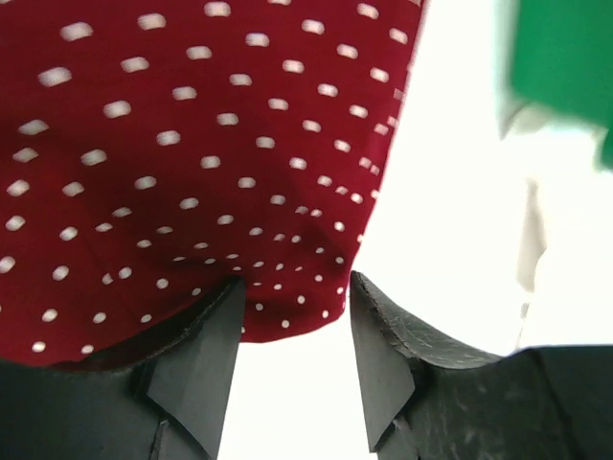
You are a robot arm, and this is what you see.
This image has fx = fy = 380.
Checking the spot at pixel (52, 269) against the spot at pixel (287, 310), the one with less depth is the spot at pixel (52, 269).
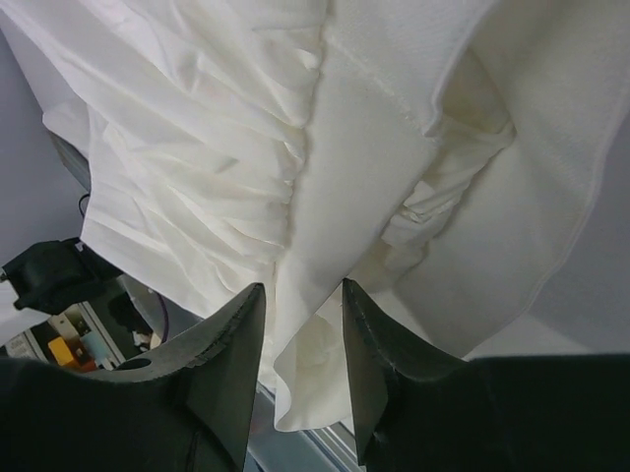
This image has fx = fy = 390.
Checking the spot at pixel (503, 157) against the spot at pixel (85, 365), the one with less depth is the spot at pixel (503, 157).
